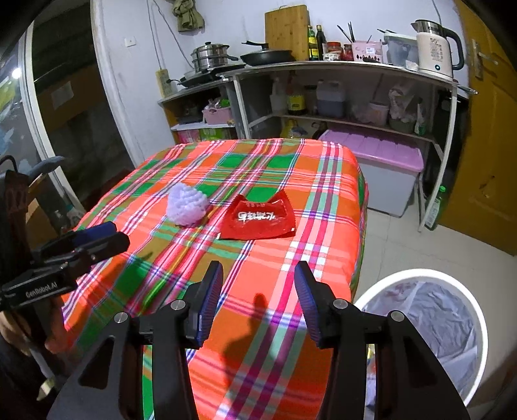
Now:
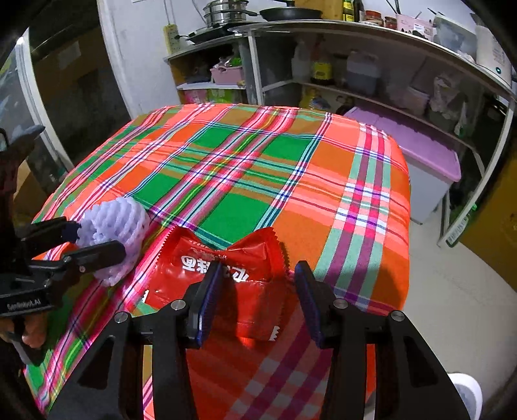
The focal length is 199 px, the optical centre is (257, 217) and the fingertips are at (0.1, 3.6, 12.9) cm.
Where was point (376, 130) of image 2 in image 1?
[334, 144]
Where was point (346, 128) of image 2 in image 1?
[314, 147]
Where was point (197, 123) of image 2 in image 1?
[217, 154]
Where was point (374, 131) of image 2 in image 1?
[332, 145]
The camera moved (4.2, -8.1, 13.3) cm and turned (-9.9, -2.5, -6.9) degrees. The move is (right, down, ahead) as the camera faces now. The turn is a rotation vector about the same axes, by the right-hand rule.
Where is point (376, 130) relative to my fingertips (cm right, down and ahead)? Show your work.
Match in image 1: (334, 144)
Lens distortion: too large to triangulate
Estimated depth ≈ 21.6 cm
Right of the camera ≈ 16.3 cm
Down from the camera ≈ -11.8 cm
From the fingertips = (right, down, depth) - fingertips = (16.3, -11.8, 21.6) - (0.1, 3.6, 12.9) = (16.2, -15.4, 8.7) cm
Between the fingers? no
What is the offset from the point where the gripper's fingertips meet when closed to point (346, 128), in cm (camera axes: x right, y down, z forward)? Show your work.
Match in image 1: (314, 147)
Lens distortion: too large to triangulate
Estimated depth ≈ 22.0 cm
Right of the camera ≈ 11.5 cm
Down from the camera ≈ -11.4 cm
From the fingertips = (right, down, depth) - fingertips = (11.5, -11.4, 22.0) - (0.1, 3.6, 12.9) = (11.4, -15.0, 9.1) cm
Between the fingers? no
